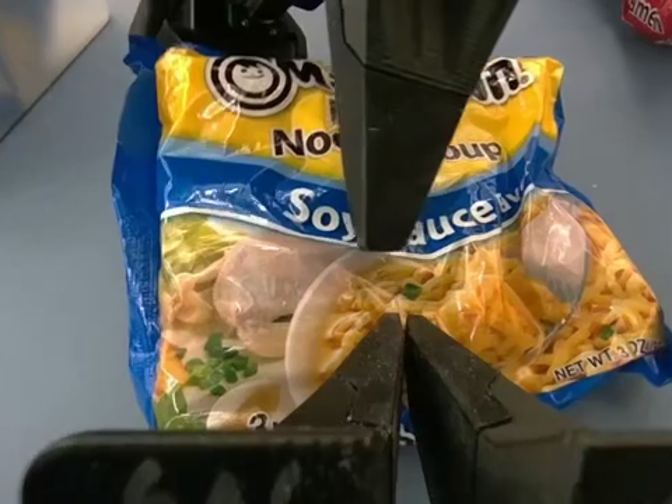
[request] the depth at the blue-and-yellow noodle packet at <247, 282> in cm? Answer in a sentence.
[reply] From the viewpoint of this photo, the blue-and-yellow noodle packet at <247, 282> is 10.8 cm away.
